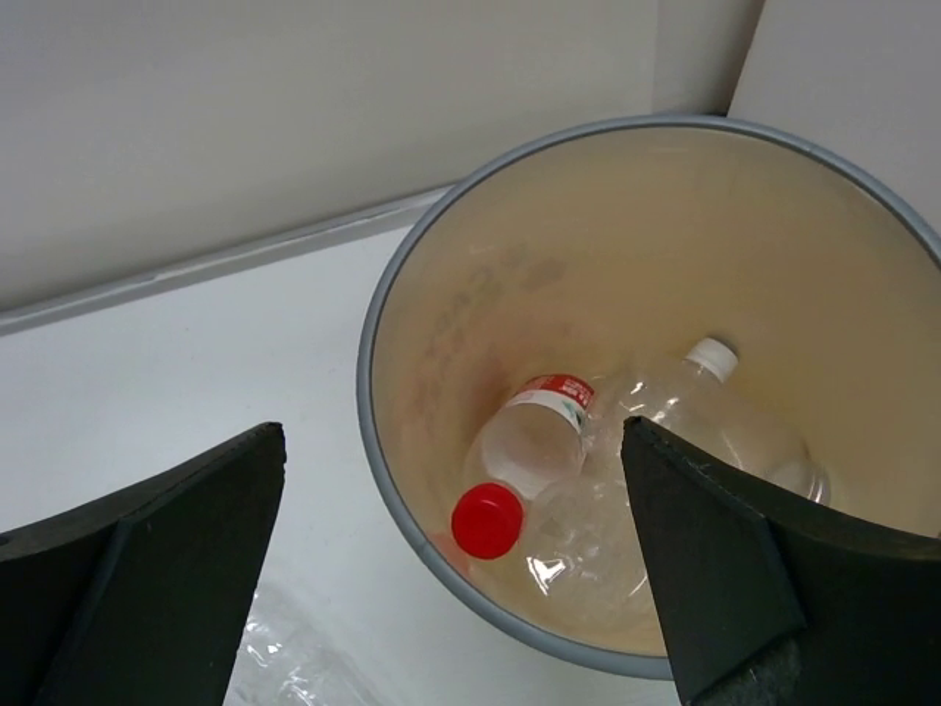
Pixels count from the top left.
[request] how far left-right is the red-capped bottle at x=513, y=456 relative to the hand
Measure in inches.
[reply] 1.2 in to the right or so.
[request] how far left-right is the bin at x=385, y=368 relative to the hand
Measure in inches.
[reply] 1.3 in to the left or so.
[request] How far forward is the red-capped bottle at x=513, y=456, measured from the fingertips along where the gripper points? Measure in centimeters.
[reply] 9.7 cm more.
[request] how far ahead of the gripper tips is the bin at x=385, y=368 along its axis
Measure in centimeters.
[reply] Approximately 8.3 cm.
